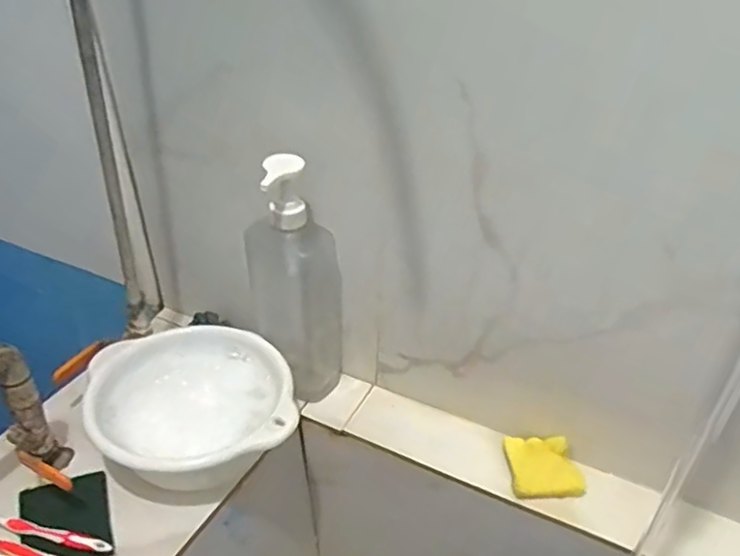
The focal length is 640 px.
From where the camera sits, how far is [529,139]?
1.825ft

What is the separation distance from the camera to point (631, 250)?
561 millimetres

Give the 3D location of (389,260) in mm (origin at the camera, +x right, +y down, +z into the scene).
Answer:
(20, -15, 679)

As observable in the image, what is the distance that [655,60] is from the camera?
506 millimetres

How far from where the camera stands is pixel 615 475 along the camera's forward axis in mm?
637

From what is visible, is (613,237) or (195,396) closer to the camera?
(613,237)

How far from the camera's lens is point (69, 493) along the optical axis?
2.071ft

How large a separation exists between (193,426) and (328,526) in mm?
300

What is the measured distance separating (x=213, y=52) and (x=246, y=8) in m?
0.061

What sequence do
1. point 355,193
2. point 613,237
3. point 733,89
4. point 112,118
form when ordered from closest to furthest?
point 733,89 → point 613,237 → point 355,193 → point 112,118

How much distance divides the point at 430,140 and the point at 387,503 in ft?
1.627

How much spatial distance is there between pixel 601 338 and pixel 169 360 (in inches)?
17.90

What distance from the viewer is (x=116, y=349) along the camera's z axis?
0.708 meters

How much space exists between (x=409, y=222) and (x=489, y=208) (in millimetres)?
90

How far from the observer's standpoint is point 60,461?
2.162 feet

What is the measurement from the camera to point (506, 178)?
57.3 centimetres

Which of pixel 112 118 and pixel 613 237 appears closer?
pixel 613 237

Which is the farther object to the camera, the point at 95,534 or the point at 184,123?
the point at 184,123

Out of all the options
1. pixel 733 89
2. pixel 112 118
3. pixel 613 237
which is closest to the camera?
pixel 733 89

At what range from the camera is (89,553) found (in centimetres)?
57.6

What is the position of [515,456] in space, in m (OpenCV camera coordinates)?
(0.155, 0.193, 0.657)

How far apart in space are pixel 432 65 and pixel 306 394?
38.2 cm

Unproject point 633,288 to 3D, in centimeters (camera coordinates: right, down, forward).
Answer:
(23.6, 1.2, 57.0)
